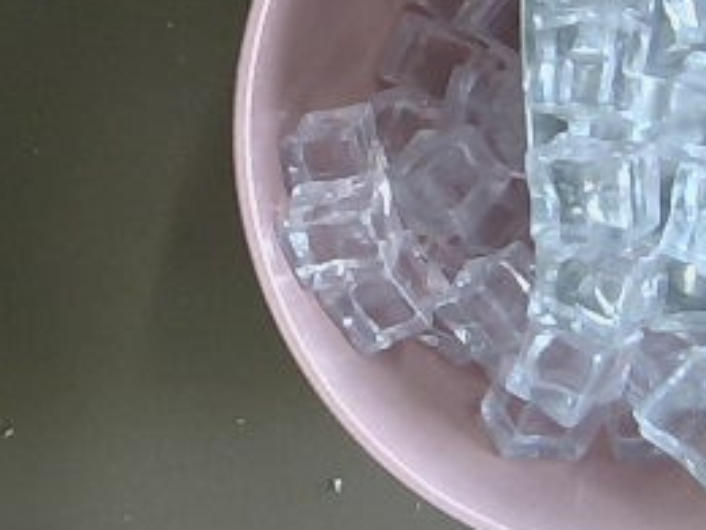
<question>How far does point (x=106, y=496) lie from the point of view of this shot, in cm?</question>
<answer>37.3 cm</answer>
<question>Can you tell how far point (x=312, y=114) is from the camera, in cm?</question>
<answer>32.5 cm</answer>
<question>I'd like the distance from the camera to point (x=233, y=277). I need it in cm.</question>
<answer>36.8 cm</answer>
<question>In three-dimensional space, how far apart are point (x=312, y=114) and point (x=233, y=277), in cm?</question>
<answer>6.6 cm</answer>
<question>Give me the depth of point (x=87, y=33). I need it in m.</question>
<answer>0.351 m</answer>
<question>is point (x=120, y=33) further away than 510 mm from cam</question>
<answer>no</answer>
